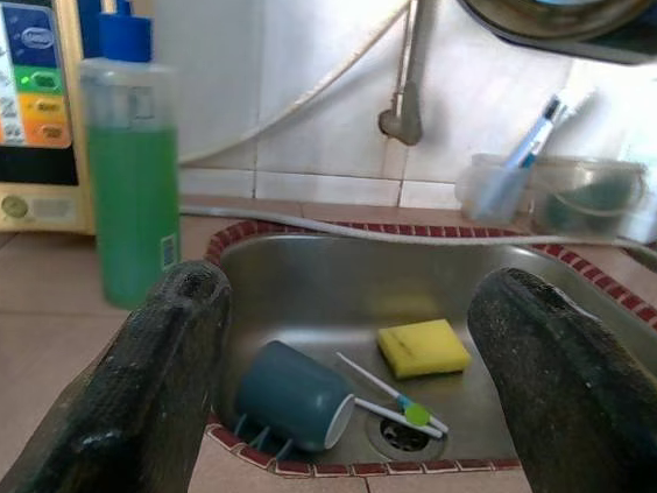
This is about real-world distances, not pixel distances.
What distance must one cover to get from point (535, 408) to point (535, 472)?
11 mm

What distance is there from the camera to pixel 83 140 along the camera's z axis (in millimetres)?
361

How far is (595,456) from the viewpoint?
6.4 centimetres

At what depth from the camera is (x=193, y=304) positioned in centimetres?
8.0

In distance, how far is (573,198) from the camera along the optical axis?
54.6 cm

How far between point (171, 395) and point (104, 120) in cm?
26.9

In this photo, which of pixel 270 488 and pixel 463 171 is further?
pixel 463 171

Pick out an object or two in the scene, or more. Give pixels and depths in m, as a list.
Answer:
- yellow sponge (422, 346): 0.564 m
- toothbrush (417, 414): 0.497 m
- blue-grey cup (292, 396): 0.428 m

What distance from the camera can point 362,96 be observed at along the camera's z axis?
562 millimetres

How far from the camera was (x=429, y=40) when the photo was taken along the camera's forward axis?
0.548 metres

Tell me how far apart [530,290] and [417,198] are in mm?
552

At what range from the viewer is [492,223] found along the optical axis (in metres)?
0.595

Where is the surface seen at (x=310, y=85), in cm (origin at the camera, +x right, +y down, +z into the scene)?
(-2.2, -18.7, 54.6)

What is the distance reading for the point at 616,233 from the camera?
576 millimetres

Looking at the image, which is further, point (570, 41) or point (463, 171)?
point (463, 171)

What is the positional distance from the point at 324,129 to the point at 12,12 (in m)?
0.331

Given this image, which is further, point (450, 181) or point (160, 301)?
point (450, 181)

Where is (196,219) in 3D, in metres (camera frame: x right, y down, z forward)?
(-0.145, -0.029, 0.508)
